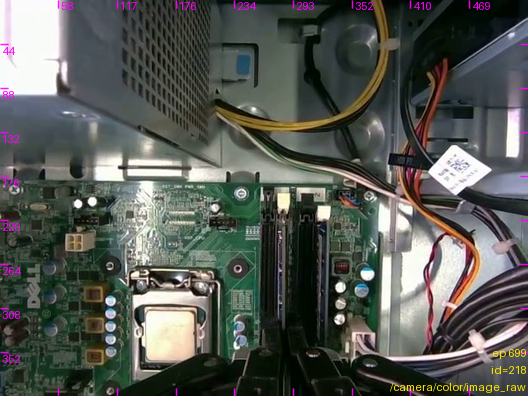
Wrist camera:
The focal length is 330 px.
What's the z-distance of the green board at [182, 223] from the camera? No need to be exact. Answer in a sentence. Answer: I'd estimate 19 centimeters.
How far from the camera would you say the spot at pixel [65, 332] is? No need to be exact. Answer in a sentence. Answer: That's 19 centimeters.
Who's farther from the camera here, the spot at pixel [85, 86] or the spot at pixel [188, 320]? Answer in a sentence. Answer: I think the spot at pixel [188, 320].
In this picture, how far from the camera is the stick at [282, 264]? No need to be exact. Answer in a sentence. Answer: I'd say 18 centimeters.
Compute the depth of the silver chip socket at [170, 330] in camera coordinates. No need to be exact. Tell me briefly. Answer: Roughly 18 centimeters from the viewpoint.
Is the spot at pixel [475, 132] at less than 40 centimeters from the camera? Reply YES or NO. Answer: YES
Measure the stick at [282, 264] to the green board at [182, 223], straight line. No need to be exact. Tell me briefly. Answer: About 6 centimeters, straight-line.
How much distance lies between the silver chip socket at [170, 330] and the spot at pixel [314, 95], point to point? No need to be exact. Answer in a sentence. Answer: The distance is about 16 centimeters.
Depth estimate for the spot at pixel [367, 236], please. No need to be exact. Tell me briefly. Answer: Estimated at 19 centimeters.
